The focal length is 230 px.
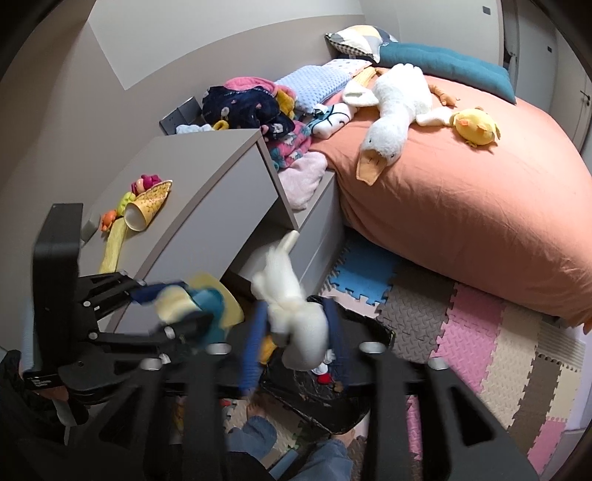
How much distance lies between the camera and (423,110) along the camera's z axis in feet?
2.26

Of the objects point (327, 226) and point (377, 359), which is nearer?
point (377, 359)

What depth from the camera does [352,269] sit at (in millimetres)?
1003

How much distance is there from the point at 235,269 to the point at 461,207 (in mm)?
713

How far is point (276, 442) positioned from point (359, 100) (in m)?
1.43

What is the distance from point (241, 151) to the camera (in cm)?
37.0

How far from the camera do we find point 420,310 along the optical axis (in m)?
0.81

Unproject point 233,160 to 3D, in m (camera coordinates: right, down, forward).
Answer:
(-0.108, -0.153, 0.362)

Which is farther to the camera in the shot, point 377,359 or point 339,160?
point 339,160

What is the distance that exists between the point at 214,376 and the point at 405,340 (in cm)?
89.9

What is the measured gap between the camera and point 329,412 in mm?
618

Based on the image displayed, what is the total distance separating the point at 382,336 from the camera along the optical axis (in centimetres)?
65.1

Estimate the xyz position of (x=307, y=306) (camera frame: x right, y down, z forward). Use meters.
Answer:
(0.006, 0.028, 0.108)

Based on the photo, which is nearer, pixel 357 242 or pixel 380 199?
pixel 380 199

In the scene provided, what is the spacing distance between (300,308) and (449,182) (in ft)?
2.32

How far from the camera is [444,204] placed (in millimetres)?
589

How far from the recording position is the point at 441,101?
2.647ft
